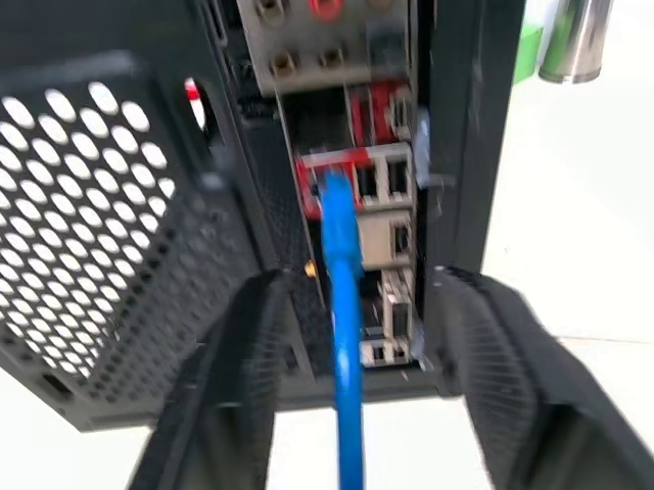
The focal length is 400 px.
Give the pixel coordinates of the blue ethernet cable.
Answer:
(342,307)

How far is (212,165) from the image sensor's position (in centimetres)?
11.5

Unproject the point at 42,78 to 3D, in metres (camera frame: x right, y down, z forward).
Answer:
(-0.067, -0.040, 0.096)

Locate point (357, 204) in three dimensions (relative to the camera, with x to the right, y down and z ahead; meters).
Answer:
(0.011, -0.013, 0.126)

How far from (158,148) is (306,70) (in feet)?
0.146

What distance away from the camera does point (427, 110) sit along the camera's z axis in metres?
0.107

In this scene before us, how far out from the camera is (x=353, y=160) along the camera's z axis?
116mm

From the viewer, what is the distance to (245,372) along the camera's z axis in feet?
0.206

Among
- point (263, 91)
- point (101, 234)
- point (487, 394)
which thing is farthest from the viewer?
point (101, 234)

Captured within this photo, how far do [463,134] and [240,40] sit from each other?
6.3cm

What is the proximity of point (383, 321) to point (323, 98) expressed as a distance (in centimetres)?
9.3

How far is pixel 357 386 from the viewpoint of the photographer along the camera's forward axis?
79mm

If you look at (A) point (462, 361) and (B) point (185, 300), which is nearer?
(A) point (462, 361)

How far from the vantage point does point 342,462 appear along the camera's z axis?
0.075 meters

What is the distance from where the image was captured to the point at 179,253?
13.3cm

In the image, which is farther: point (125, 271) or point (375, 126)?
point (125, 271)

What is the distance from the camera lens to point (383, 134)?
4.39 inches

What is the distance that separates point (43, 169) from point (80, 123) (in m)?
0.021
